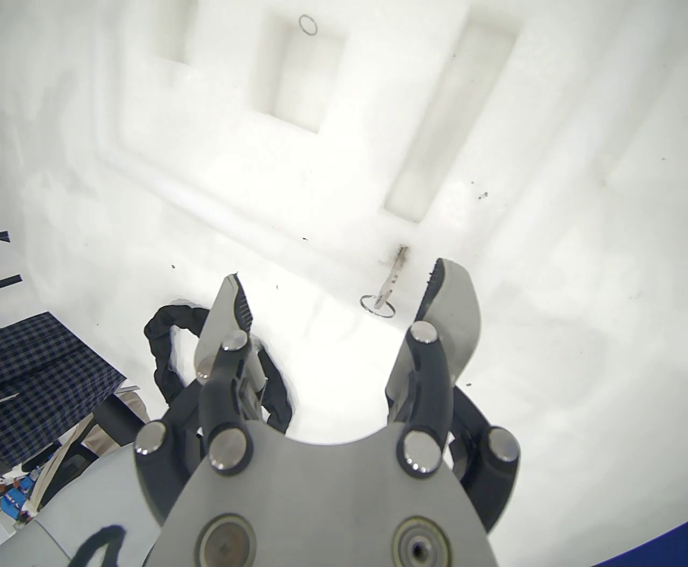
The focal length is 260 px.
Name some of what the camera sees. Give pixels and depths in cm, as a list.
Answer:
- foam block [214, 177]: 17.4 cm
- key [392, 276]: 14.8 cm

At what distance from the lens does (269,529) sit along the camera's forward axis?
1.70 inches

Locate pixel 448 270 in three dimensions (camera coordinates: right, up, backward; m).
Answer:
(0.044, 0.000, -0.098)

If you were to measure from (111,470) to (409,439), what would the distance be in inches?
23.53

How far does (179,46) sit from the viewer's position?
152mm

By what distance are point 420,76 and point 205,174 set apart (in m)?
0.14

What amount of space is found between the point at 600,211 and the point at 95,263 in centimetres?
51.5

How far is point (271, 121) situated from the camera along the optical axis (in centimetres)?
14.8

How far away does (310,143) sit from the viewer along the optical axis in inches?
5.62

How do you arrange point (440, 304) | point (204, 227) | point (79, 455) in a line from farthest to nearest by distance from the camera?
1. point (79, 455)
2. point (204, 227)
3. point (440, 304)

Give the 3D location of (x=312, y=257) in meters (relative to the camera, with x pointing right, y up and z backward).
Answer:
(-0.014, 0.009, -0.163)

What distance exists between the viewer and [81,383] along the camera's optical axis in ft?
2.17

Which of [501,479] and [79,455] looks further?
[79,455]

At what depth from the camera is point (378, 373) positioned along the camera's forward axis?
219mm

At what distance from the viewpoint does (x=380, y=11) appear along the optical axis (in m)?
0.11

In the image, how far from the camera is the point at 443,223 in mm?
127

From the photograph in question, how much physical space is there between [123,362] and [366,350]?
437mm

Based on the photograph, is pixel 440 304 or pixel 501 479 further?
pixel 440 304
